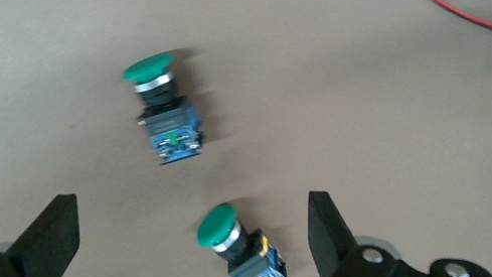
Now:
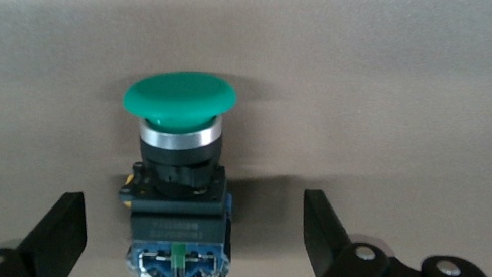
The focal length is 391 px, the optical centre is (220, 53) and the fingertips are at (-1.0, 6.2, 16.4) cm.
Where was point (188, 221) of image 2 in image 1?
[169, 119]
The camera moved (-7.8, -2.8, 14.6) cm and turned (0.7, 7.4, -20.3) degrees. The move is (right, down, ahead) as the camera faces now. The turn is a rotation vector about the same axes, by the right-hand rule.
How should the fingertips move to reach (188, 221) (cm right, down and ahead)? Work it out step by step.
Same point in image 1: (169, 119)
Lens distortion: small
Without the rotation = (169, 119) rotated by (-0.7, -7.4, 20.3) degrees = (96, 94)
Disparity in y = 94 - 221 = -127 px
Pixels from centre = 94 - 53 = 41 px
Depth = (focal length * move down - pixels from centre * move ahead) / disparity = (391 * (-2.8) - 41 * 14.6) / (-127) = (-1094.8 - 598.6) / (-127) = -1693.4 / (-127) = 13.3 cm
Right of the camera = (x - centre x) * depth / focal length = (188 - 220) * 13.3 / 391 = -1.1 cm
Down from the camera = (y - centre y) * depth / focal length = (221 - 53) * 13.3 / 391 = 5.7 cm
From the fingertips = (right, down, depth) - fingertips = (-1.1, 5.7, 13.3) - (-1.0, 6.2, 16.4) = (-0.1, -0.5, -3.1) cm
Between the fingers? maybe
